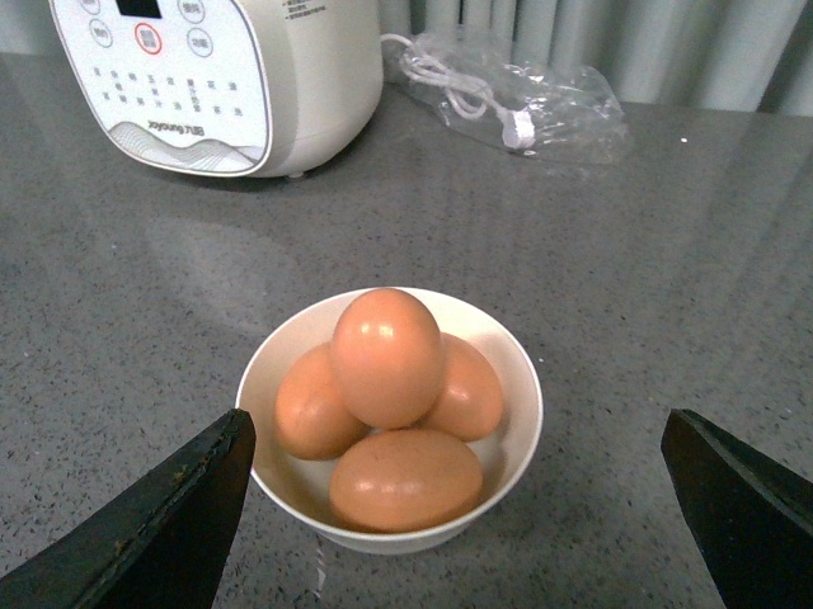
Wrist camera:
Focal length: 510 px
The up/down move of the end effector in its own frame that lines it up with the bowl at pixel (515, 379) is 6.0 cm down.
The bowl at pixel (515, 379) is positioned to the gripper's right.
